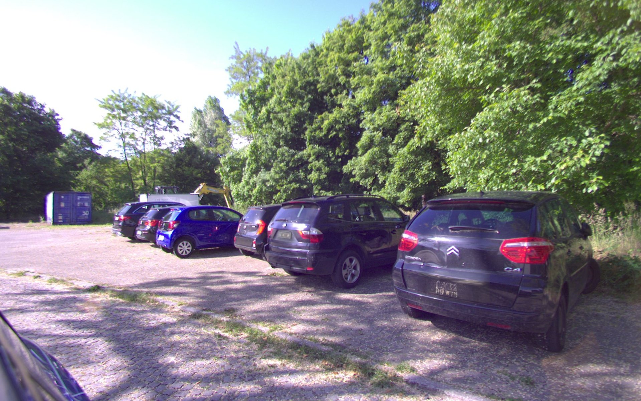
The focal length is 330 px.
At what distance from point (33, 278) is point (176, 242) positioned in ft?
10.4

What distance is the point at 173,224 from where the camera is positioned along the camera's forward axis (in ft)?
31.0

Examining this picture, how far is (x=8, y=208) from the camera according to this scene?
40.6 m

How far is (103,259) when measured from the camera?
9.82 m

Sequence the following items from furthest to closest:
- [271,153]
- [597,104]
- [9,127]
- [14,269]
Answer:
[9,127]
[271,153]
[597,104]
[14,269]

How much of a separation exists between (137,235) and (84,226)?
63.7 ft

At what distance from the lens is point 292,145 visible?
27871 millimetres

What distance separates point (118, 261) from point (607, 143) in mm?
13349

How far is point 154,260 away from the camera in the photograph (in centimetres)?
953

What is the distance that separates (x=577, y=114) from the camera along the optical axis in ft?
29.9

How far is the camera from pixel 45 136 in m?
38.6

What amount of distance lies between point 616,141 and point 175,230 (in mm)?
13175

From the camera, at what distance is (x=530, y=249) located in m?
3.15

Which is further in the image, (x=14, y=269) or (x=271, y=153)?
(x=271, y=153)

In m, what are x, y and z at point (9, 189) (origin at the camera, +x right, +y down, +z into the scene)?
(-31.88, -0.99, 34.68)

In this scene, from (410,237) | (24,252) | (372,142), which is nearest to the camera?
(410,237)

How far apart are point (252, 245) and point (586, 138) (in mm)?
9115

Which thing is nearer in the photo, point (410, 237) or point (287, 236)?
point (410, 237)

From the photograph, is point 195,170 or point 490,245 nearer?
point 490,245

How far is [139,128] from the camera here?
138ft

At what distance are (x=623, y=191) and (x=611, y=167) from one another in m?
0.75

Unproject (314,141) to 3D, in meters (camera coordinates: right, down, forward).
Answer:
(-0.03, -4.30, 25.58)

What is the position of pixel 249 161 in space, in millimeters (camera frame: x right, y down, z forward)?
(-5669, -3141, 28767)
